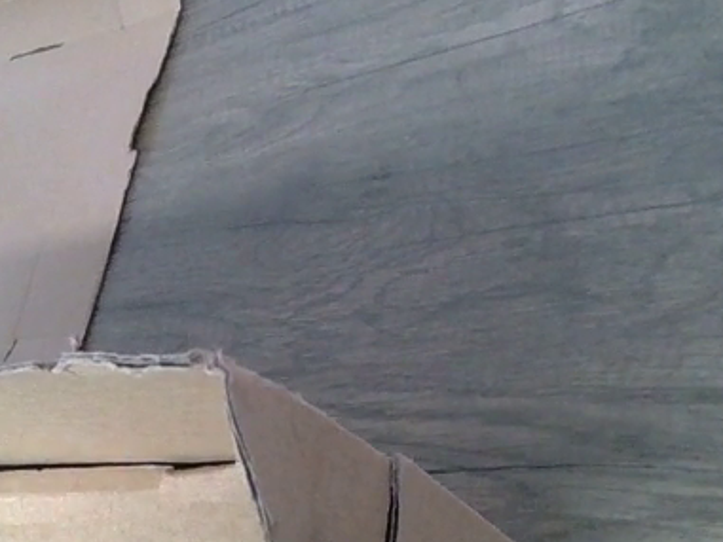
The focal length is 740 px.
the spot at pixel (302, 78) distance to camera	0.45 meters.
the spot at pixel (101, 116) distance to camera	0.51 meters.
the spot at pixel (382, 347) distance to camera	0.35 meters.
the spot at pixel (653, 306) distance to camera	0.31 meters.
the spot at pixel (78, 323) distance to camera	0.42 meters.
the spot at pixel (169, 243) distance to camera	0.43 meters.
